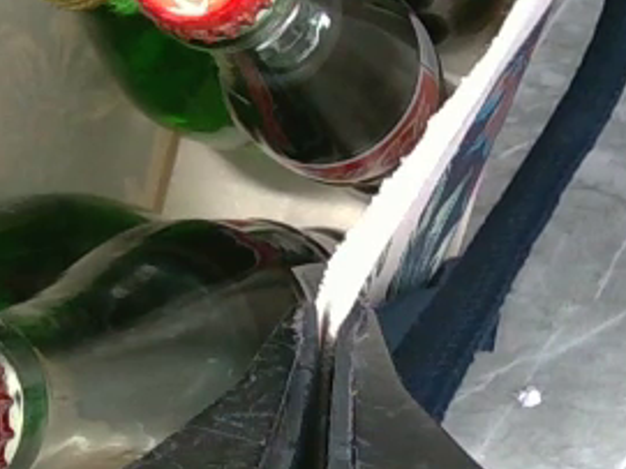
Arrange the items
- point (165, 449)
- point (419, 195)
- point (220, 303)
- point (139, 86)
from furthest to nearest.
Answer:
point (139, 86) > point (220, 303) > point (419, 195) > point (165, 449)

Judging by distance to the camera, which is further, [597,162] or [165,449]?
[597,162]

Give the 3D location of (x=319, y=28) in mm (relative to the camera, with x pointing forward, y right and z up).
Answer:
(192, 2, 44)

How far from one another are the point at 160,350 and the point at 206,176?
0.793ft

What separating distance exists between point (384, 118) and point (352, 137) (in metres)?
0.010

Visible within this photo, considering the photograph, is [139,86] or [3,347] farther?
[139,86]

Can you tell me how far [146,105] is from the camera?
0.308 meters

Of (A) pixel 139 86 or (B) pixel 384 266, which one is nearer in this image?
(B) pixel 384 266

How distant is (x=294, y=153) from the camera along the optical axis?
0.800 ft

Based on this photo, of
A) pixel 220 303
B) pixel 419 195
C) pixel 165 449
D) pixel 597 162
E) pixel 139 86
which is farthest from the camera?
pixel 597 162

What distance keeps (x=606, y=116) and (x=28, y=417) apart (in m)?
0.292

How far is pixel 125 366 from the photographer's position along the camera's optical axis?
0.157 metres

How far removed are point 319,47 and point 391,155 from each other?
2.64 inches

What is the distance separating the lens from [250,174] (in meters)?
0.401

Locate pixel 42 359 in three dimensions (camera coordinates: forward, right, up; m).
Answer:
(0.135, -0.039, -0.018)

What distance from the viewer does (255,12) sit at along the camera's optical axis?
0.505ft

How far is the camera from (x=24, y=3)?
1.001 ft

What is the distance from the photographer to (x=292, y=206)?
0.396 m

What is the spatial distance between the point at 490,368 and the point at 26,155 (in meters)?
0.202

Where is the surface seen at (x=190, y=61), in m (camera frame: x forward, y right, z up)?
(0.286, -0.038, 0.054)

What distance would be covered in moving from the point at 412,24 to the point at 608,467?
0.220 meters

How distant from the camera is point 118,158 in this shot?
0.374 metres

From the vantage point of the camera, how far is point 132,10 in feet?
0.816
